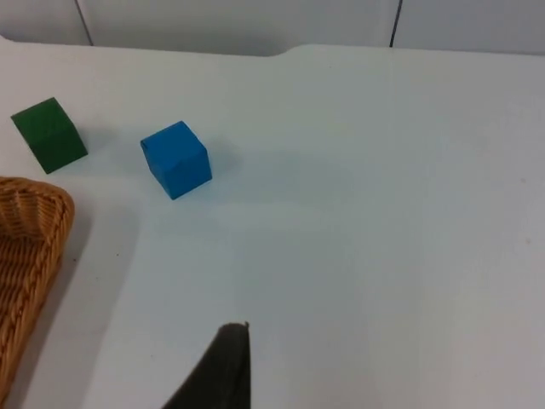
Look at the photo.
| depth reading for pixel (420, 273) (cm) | 49.3 |
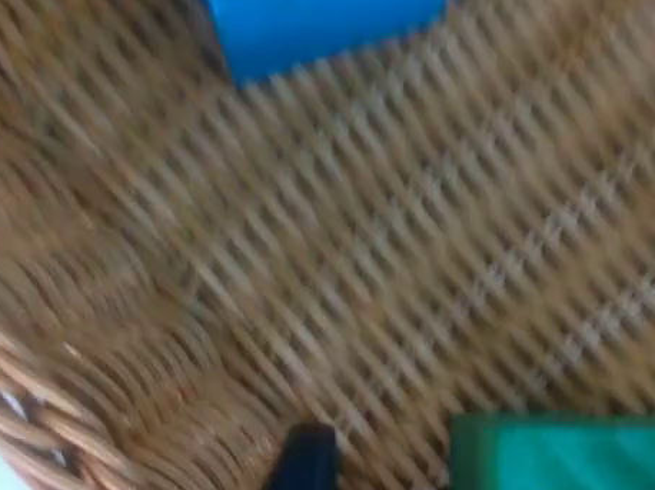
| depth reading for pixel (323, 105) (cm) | 20.3 |
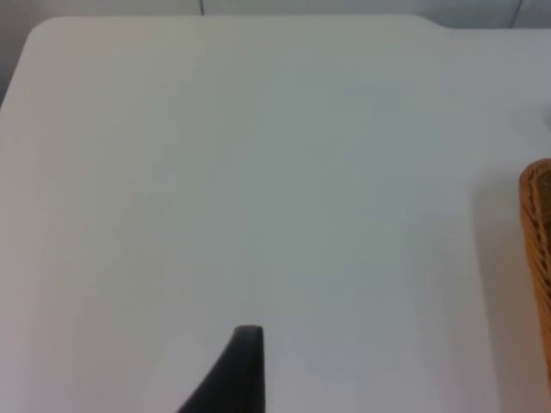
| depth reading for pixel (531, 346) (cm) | 44.3 |
